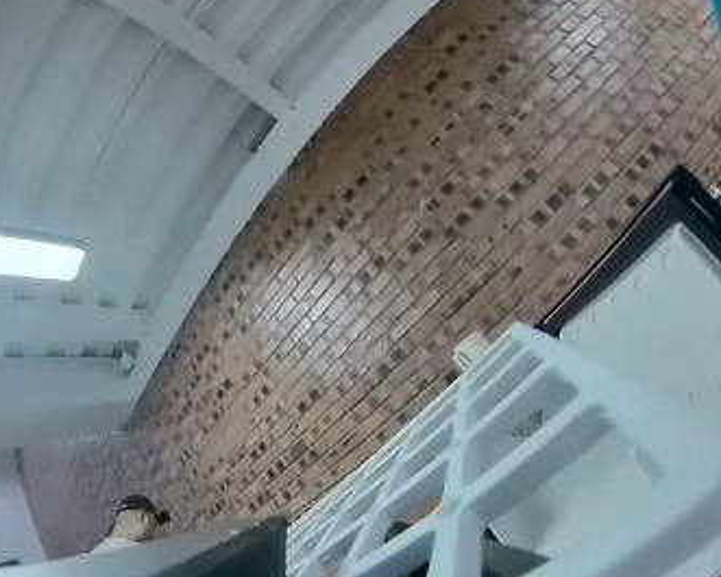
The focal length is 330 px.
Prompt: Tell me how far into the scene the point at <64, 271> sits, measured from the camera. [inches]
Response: Approx. 43.1in.

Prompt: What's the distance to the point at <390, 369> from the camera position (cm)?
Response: Approx. 114.7cm.

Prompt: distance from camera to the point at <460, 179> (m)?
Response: Approx. 1.180m.

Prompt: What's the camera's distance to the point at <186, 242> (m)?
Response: Approx. 1.954m.

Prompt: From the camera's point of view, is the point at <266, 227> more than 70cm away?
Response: Yes.

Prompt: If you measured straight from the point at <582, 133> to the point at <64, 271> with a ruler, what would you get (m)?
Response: Approx. 2.020m.

